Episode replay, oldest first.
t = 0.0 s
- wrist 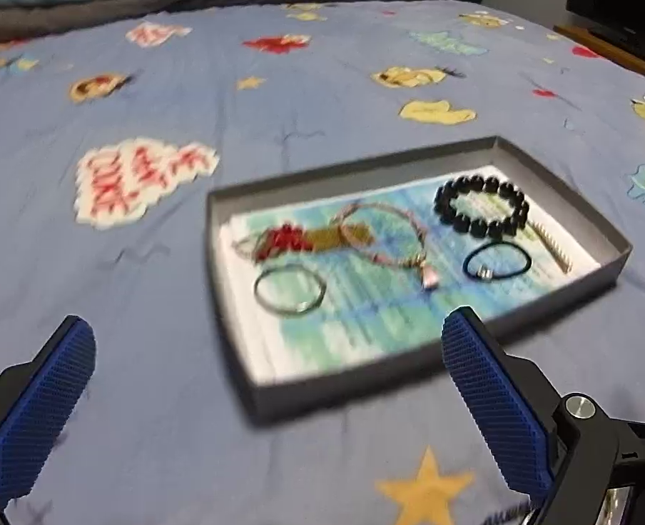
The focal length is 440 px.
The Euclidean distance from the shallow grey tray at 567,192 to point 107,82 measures 26.0 inches.
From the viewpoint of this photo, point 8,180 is 15.2 inches away.
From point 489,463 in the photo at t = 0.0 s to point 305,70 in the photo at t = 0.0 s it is 23.8 inches.
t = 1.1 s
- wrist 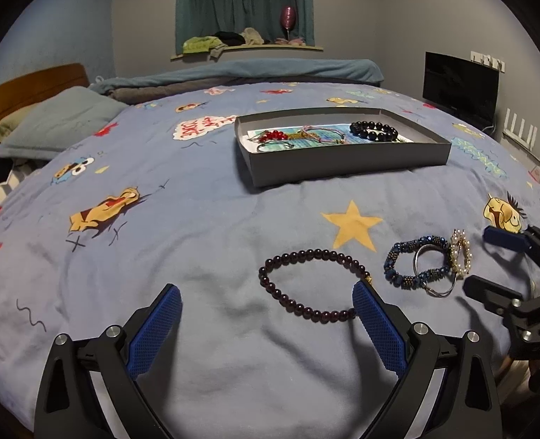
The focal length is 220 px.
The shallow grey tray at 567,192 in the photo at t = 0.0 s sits 13.6 inches from the camera.
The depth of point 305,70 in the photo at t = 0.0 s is 25.2 inches.
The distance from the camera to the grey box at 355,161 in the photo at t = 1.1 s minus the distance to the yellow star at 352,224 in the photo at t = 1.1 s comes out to 1.8 inches.
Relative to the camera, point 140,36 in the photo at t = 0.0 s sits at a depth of 30.7 inches.
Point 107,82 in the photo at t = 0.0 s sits 23.8 inches from the camera.
